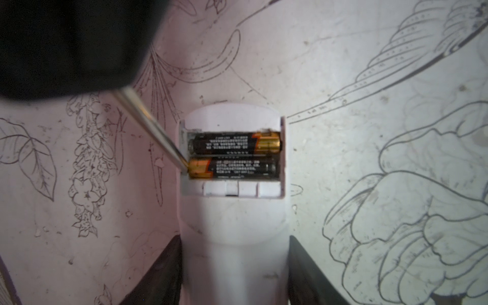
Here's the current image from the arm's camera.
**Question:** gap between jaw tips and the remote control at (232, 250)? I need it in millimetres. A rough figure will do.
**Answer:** 14

